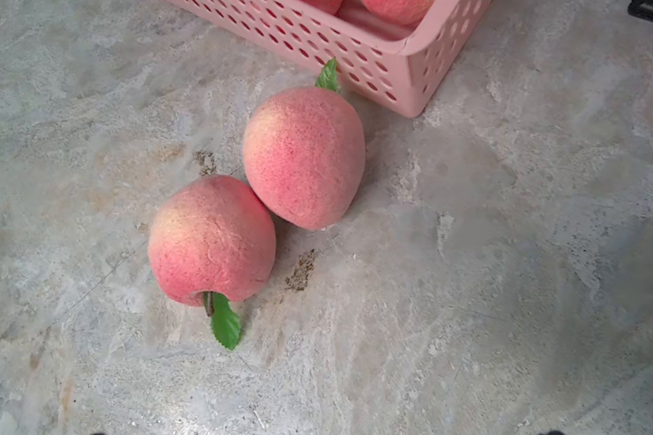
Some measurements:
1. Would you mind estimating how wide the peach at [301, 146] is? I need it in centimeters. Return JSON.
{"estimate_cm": 7.0}
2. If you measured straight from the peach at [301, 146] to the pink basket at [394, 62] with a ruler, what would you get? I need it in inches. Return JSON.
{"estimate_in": 2.5}
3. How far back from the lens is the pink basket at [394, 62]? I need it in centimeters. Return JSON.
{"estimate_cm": 22.2}
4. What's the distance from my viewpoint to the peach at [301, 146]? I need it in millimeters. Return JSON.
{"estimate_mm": 228}
